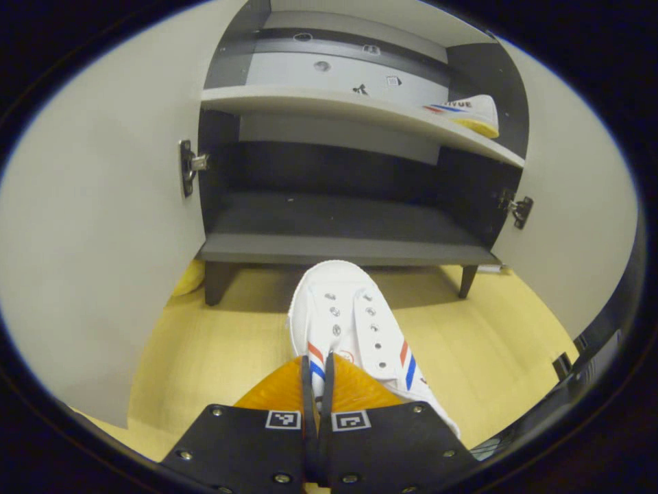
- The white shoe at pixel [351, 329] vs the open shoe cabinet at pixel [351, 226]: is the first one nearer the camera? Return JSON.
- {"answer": true}
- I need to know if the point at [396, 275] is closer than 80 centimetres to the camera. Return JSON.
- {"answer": true}
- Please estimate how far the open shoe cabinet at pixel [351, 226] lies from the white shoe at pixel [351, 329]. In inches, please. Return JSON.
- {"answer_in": 8.0}
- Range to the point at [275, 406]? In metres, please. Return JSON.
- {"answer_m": 0.071}
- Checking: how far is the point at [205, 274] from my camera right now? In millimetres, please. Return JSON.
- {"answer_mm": 285}
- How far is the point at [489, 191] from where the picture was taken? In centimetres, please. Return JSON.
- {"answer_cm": 34.5}
